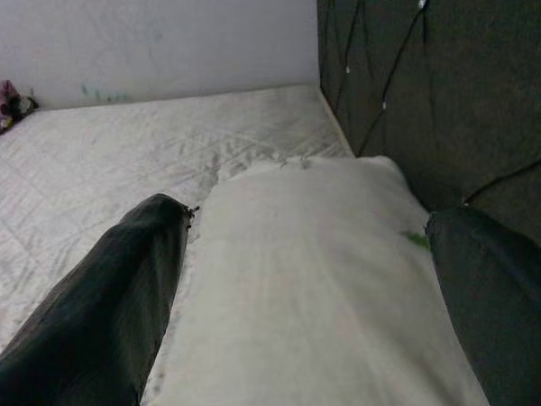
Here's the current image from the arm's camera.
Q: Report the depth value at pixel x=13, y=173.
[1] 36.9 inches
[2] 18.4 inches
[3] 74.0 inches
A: 1
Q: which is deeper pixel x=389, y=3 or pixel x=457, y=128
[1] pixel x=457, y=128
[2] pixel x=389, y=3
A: 2
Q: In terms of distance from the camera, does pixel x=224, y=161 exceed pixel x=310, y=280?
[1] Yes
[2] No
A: 1
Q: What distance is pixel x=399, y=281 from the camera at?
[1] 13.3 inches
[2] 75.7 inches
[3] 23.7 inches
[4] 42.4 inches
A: 1
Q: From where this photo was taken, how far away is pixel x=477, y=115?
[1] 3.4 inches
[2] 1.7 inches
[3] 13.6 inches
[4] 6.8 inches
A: 3
